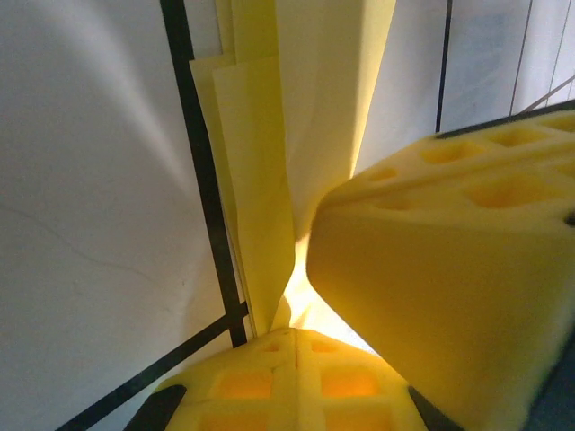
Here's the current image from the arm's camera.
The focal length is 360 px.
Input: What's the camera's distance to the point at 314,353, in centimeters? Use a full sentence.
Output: The camera is separated from the point at 314,353 by 7.7cm.
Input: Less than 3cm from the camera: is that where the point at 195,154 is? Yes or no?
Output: No
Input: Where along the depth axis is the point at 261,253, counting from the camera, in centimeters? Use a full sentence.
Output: Relative to the camera, the point at 261,253 sits at a depth of 7.6cm.
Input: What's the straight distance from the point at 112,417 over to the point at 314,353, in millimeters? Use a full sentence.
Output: A string stretched from the point at 112,417 to the point at 314,353 would measure 40mm.
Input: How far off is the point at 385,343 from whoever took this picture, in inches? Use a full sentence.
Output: The point at 385,343 lies at roughly 2.2in from the camera.
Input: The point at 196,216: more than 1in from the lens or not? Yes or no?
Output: Yes
